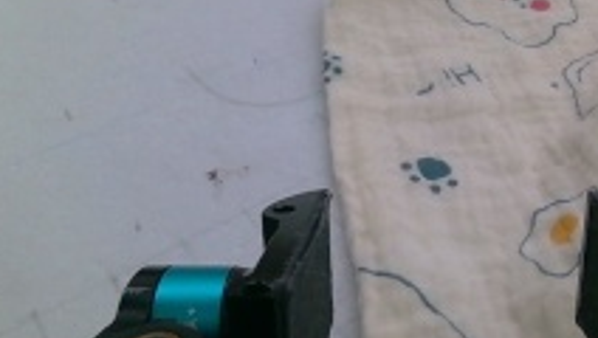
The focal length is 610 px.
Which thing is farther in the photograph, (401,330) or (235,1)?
(235,1)

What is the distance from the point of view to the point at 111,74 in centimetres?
23.1

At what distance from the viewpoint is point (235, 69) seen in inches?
9.14

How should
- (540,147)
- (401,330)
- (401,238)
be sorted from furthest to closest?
1. (540,147)
2. (401,238)
3. (401,330)

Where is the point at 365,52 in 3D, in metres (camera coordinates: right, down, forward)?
(0.026, -0.045, 0.238)

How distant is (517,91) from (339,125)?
0.227 feet

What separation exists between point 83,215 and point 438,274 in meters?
0.102

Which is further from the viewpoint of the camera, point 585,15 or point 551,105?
point 585,15

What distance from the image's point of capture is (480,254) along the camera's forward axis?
0.553 feet

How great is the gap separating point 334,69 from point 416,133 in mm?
44

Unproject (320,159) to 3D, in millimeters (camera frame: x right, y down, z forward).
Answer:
(8, -3, 198)

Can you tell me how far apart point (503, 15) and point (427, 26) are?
3.6cm

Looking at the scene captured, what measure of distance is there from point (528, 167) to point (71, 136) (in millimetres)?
147

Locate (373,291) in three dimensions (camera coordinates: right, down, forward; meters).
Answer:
(0.020, 0.033, 0.162)

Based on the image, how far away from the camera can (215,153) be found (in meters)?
0.201

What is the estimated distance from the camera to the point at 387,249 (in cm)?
17.2

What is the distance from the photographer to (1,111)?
0.717 ft

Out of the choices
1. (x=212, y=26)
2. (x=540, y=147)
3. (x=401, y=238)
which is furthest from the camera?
(x=212, y=26)

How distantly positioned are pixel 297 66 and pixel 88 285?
109mm

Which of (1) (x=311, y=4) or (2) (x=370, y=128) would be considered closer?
(2) (x=370, y=128)

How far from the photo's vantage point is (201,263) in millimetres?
171

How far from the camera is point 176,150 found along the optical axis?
203 mm

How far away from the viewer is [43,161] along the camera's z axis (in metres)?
0.201
